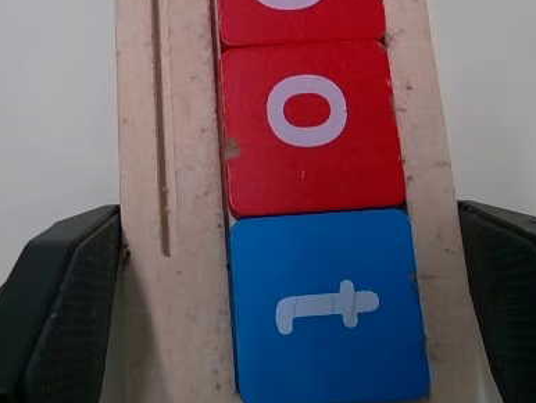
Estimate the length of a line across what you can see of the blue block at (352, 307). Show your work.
Actual size ≈ 3.0 cm
Opposite edges: (234, 316), (418, 303)
Size in pixels = √((418 - 234)² + (316 - 303)²) = 184 px
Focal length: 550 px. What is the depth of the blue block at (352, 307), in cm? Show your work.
Distance = focal length × actual size / size in pixels = 550 × 3.0 / 184 = 9.0 cm
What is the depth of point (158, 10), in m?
0.11
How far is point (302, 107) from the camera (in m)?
0.10
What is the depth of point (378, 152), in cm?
9.5
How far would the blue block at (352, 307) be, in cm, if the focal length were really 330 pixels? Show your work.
Distance = focal length × actual size / size in pixels = 330 × 3.0 / 184 = 5.4 cm
